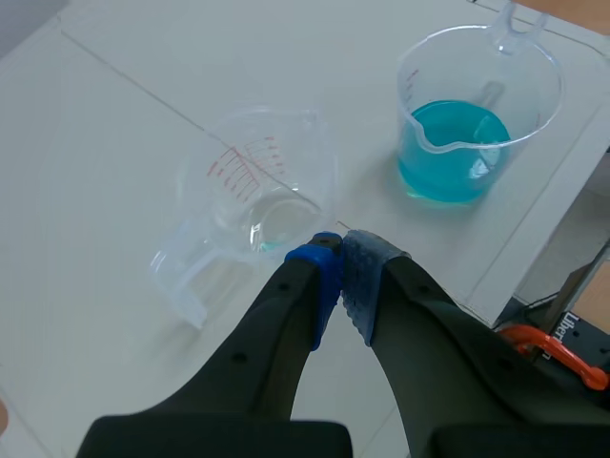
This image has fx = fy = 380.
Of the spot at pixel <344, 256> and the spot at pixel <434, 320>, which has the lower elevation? It's the spot at pixel <344, 256>.
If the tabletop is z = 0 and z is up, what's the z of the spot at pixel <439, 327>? Its height is 7.3 inches.
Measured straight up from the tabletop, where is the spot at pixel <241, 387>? Its height is 8.0 inches.
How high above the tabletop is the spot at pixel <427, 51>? Its height is 3.0 inches.
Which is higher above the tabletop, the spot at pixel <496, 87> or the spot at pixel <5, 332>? The spot at pixel <496, 87> is higher.
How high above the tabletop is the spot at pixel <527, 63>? Its height is 2.9 inches.
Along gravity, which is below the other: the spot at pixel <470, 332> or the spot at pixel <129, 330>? It's the spot at pixel <129, 330>.
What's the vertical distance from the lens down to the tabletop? The camera is at 10.5 inches.
